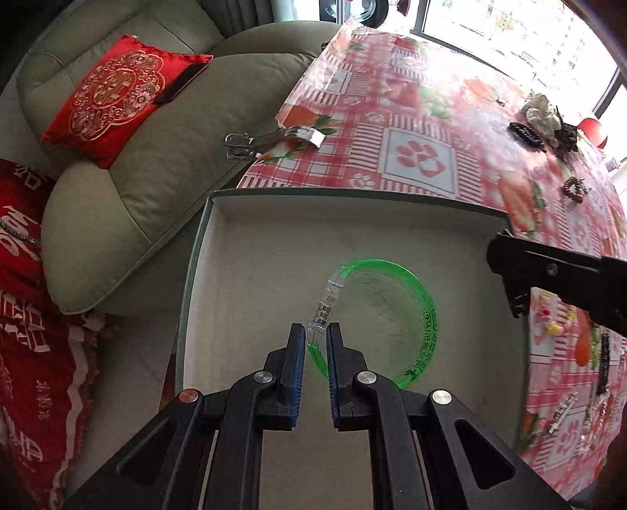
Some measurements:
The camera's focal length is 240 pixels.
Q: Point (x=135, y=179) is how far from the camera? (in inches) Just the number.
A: 13.0
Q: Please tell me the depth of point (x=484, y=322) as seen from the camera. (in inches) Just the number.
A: 5.6
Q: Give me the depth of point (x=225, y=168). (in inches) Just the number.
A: 15.9
